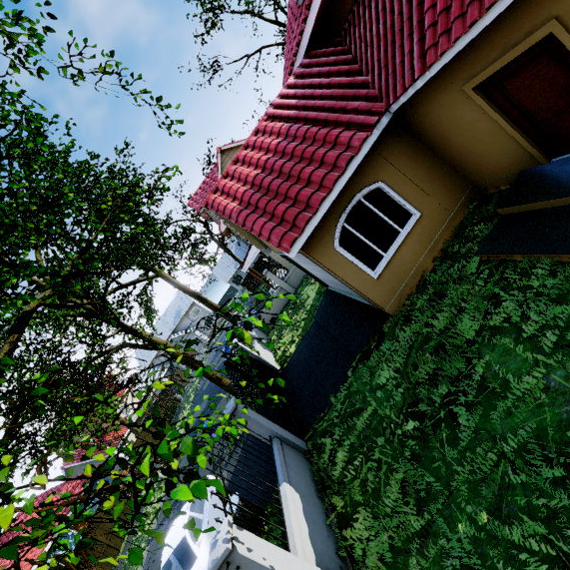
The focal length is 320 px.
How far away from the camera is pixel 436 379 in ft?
19.5

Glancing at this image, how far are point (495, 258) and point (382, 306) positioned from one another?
2.70 meters

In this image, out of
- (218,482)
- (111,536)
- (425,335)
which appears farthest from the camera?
(111,536)

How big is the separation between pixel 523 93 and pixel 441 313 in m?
4.07

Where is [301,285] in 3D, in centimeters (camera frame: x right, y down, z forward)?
(107, 5, 1977)

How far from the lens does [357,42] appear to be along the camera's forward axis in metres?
8.11

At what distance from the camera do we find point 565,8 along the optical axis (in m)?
3.90

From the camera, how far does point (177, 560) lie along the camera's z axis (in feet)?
31.3

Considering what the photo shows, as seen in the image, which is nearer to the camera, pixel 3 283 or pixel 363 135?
pixel 3 283

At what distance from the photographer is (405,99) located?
6483 millimetres

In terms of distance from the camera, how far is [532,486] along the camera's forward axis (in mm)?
3504

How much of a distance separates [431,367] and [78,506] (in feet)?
18.4

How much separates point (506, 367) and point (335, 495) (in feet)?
13.7

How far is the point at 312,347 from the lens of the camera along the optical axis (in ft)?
39.7

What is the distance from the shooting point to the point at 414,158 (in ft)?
25.7

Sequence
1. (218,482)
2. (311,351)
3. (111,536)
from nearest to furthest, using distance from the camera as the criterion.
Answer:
(218,482)
(311,351)
(111,536)

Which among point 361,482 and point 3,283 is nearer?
point 3,283

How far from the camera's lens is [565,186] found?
17.4 feet

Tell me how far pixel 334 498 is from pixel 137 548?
16.9 feet

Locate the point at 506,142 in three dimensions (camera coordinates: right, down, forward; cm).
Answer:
(439, -283, 624)

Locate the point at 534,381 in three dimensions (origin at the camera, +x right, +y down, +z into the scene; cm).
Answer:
(333, 129, 422)

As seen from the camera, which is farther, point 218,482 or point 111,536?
point 111,536

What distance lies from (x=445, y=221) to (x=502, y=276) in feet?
8.55
